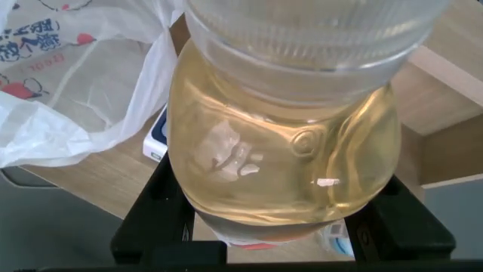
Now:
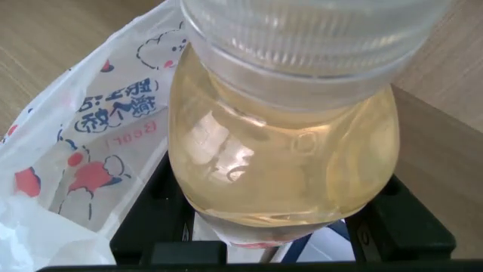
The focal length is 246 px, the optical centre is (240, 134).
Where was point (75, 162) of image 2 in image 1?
out of view
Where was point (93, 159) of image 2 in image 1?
[12, 81]
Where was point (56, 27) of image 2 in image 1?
out of view
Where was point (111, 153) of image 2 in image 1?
[27, 76]
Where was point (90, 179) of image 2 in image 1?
[14, 95]
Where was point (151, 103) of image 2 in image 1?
[55, 40]
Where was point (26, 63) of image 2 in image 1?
out of view
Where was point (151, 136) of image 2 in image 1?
[60, 64]
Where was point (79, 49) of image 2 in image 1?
out of view
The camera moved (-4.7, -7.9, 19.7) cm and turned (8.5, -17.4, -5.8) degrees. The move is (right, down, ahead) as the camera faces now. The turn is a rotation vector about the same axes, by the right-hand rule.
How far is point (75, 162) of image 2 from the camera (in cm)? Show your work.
Same point in image 1: out of view, so can't triangulate
Depth ≈ 29.2 cm
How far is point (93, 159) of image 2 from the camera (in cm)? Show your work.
Same point in image 1: (12, 81)
Lens distortion: small
Without the rotation = (12, 81) rotated by (-8.5, 17.4, 5.8) degrees = (129, 110)
Shift in y = 110 - 159 = -49 px
Pixels from centre = 110 - 134 = -24 px
Depth = (focal length × move down - pixels from centre × move ahead) / shift = (246 × (-7.9) - (-24) × 19.7) / (-49) = (-1943.4 - (-472.8)) / (-49) = -1470.6 / (-49) = 30.0 cm
